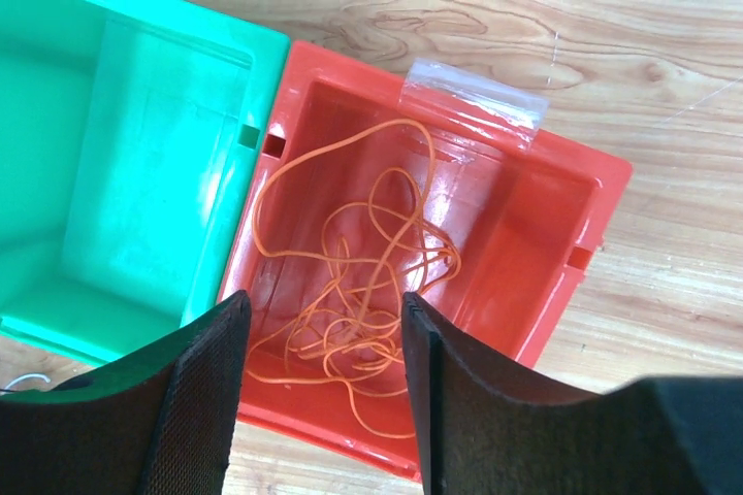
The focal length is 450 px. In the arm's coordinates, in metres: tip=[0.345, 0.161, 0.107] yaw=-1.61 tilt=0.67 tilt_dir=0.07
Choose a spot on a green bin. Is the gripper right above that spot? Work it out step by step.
Green bin: at (98, 98)
Going straight down, the gripper lands at: (347, 249)
Error right in the image ≈ -0.130 m
Error up in the image ≈ 0.078 m
Image right, in the arm's axes = (cos(yaw), sin(yaw)) = (cos(-1.61), sin(-1.61)) = (-0.039, -0.999)
Image up, in the arm's axes = (-sin(yaw), cos(yaw)) = (0.999, -0.039)
Move = error right × image right + error up × image up = -0.130 × (-0.039, -0.999) + 0.078 × (0.999, -0.039) = (0.083, 0.127) m
Goal = tip + move = (0.345, 0.161) + (0.083, 0.127) = (0.428, 0.288) m
Length of the move = √(0.083² + 0.127²) = 0.152 m
Lined up (within 0.02 m)? 0.152 ≥ 0.02, so no
